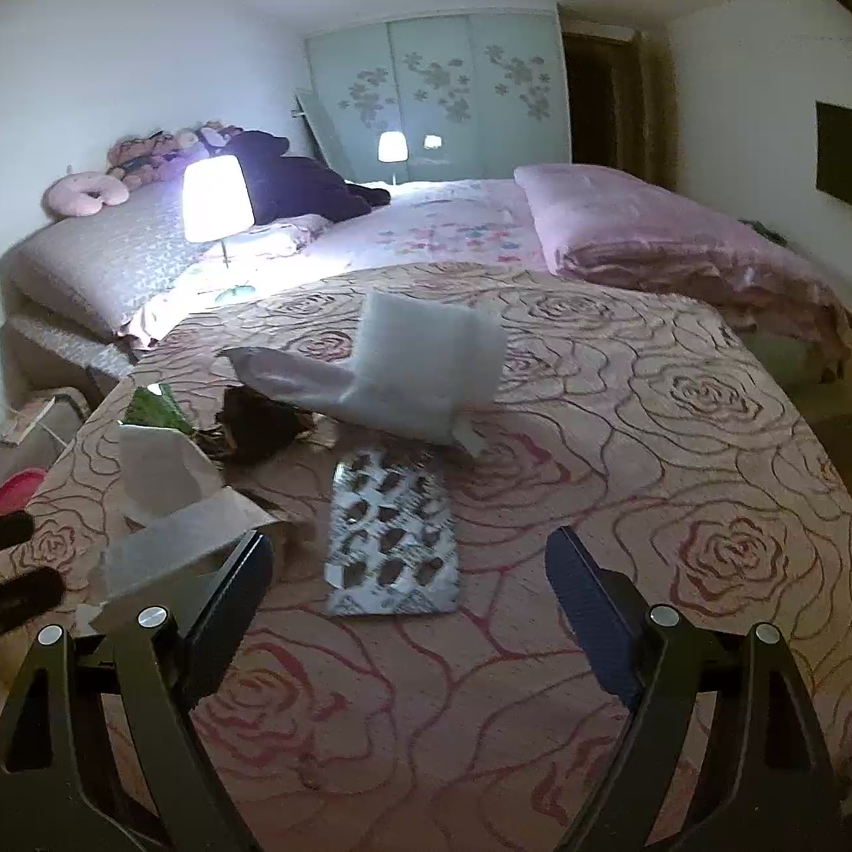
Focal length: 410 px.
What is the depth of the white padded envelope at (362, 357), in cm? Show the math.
Real span ~ 6.8 cm
Endpoints: (349, 423), (376, 291)
Span in pixels = sqrt((376 - 349)**2 + (423 - 291)**2) = 135 px
Distance from the camera = focal length * real span / span in pixels = 410 * 6.8 / 135 = 20.7 cm
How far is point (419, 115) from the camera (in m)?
2.704
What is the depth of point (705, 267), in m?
0.577
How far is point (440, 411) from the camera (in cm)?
19.4
